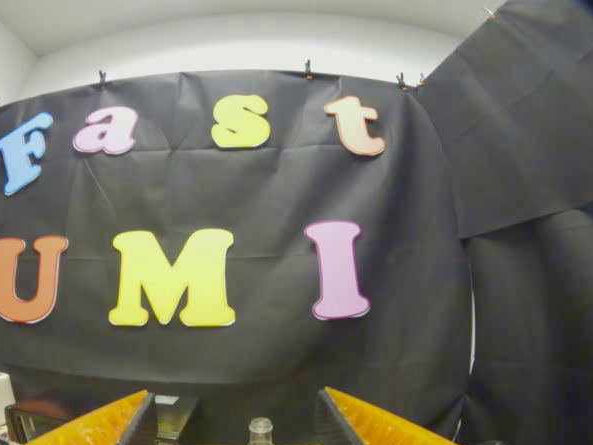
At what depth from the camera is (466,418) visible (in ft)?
2.402

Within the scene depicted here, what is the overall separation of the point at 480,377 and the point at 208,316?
85.2cm

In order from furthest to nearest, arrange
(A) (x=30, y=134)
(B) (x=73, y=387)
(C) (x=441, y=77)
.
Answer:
(C) (x=441, y=77)
(A) (x=30, y=134)
(B) (x=73, y=387)

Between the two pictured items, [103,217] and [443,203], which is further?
[443,203]

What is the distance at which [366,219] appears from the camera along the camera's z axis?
3.120 feet

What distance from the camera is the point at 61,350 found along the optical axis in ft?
2.178

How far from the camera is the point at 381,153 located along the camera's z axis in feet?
3.441

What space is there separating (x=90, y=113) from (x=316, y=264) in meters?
0.991

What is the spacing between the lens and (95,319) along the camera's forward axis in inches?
28.73

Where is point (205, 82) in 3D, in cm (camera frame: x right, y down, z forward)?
(-30.3, -60.7, 106.7)

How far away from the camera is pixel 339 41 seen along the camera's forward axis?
1.343m

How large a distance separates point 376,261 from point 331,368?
364 mm

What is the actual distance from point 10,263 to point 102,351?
1.432 ft

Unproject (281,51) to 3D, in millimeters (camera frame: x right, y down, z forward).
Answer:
(-18, -872, 1250)

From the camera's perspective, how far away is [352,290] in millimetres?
873

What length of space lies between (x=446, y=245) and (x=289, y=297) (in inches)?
21.20

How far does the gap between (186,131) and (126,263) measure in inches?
20.62

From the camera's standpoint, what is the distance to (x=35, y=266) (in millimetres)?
713

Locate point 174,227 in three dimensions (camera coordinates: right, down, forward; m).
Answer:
(-0.346, 0.011, 0.872)

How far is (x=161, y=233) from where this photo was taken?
33.84 inches

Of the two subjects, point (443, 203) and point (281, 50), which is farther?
point (281, 50)

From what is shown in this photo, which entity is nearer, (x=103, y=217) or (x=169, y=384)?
(x=169, y=384)

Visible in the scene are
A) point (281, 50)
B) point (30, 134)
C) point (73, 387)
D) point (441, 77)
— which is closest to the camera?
point (73, 387)
